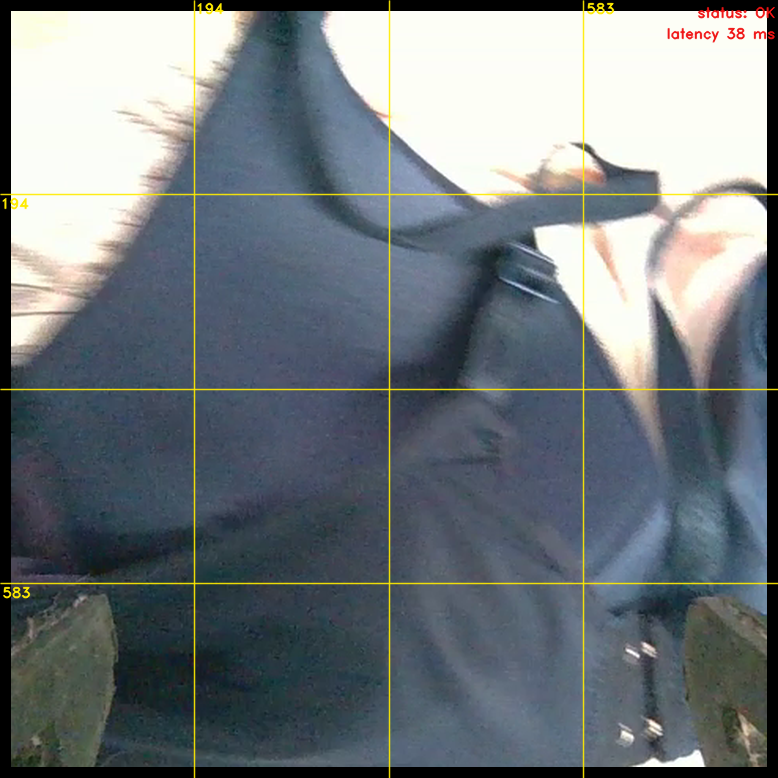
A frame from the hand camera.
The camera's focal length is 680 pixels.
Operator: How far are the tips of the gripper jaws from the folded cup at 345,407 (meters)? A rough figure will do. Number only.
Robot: 0.08
